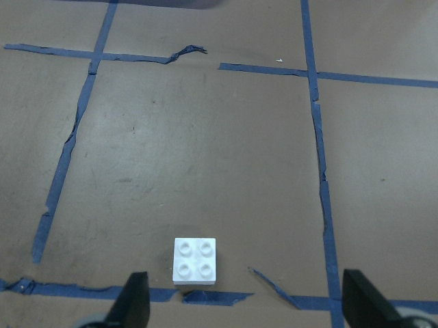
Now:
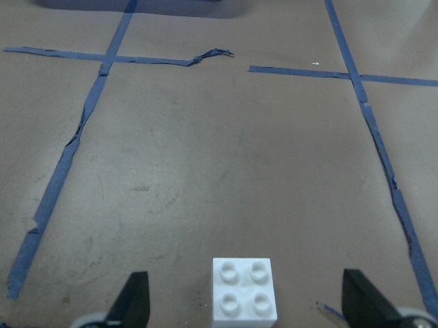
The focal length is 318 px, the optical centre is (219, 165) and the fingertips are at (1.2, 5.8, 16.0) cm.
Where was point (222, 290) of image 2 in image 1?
[180, 260]
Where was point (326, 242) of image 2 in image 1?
[262, 223]
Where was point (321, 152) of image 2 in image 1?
[270, 148]
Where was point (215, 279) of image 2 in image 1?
[175, 253]
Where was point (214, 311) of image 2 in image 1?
[173, 274]
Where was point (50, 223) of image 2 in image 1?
[58, 208]
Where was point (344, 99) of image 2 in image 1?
[298, 97]
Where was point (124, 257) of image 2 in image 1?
[113, 234]
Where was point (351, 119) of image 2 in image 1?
[301, 117]
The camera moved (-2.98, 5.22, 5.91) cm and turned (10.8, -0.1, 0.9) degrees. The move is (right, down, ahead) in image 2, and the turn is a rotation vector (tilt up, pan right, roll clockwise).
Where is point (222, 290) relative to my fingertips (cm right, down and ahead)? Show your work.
In image 1: (180, 260)
Lens distortion: small
Corrected for the turn = (180, 260) rotated by (-10.8, 0.1, -0.9) degrees = (180, 331)
Parallax in x = 180 - 222 = -42 px
Pixels from centre = 180 - 219 = -39 px
Depth = (focal length * move right - pixels from centre * move ahead) / parallax = (318 * (-2.98) - (-39) * 5.91) / (-42) = (-947.64 - (-230.49)) / (-42) = -717.15 / (-42) = 17.1 cm
Right of the camera = (x - centre x) * depth / focal length = (222 - 219) * 17.1 / 318 = 0.2 cm
Down from the camera = (y - centre y) * depth / focal length = (290 - 165) * 17.1 / 318 = 6.7 cm
Offset = (right, down, depth) - fingertips = (0.2, 6.7, 17.1) - (1.2, 5.8, 16.0) = (-1.0, 0.9, 1.1) cm
Would the fingertips close on that exact spot? maybe
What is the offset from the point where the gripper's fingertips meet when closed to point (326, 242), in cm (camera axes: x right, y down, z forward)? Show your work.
In image 1: (262, 223)
Lens distortion: small
Corrected for the turn = (262, 223) rotated by (-10.8, 0.1, -0.9) degrees = (266, 287)
Parallax in x = 266 - 326 = -60 px
Pixels from centre = 266 - 219 = 47 px
Depth = (focal length * move right - pixels from centre * move ahead) / parallax = (318 * (-2.98) - 47 * 5.91) / (-60) = (-947.64 - 277.77) / (-60) = -1225.41 / (-60) = 20.4 cm
Right of the camera = (x - centre x) * depth / focal length = (326 - 219) * 20.4 / 318 = 6.9 cm
Down from the camera = (y - centre y) * depth / focal length = (242 - 165) * 20.4 / 318 = 4.9 cm
Offset = (right, down, depth) - fingertips = (6.9, 4.9, 20.4) - (1.2, 5.8, 16.0) = (5.7, -0.9, 4.4) cm
Would the fingertips close on that exact spot? no
